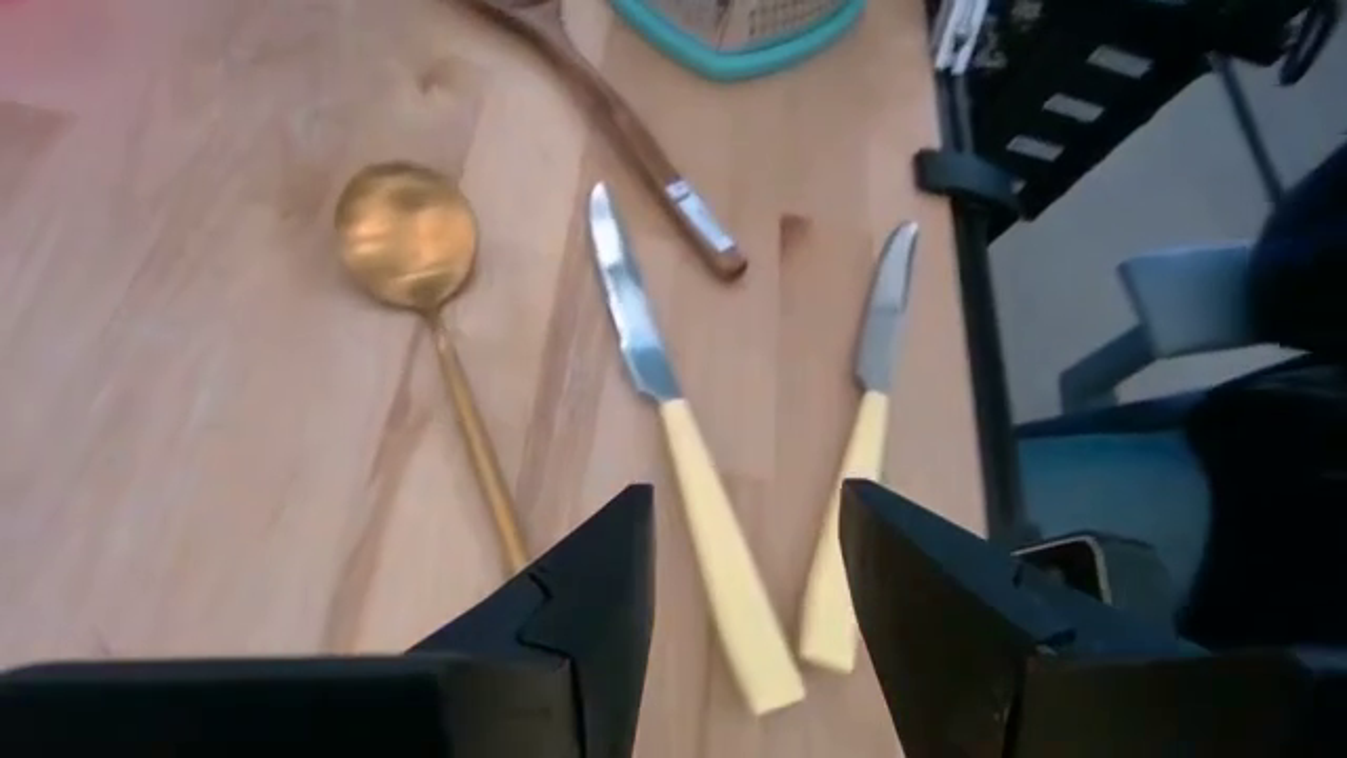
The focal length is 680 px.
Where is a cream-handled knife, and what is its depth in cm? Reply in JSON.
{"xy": [765, 670], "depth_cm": 21.0}
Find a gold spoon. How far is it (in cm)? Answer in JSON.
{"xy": [405, 213], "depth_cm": 23.8}
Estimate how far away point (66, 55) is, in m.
0.26
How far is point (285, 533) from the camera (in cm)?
20.5
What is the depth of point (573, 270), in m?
0.27
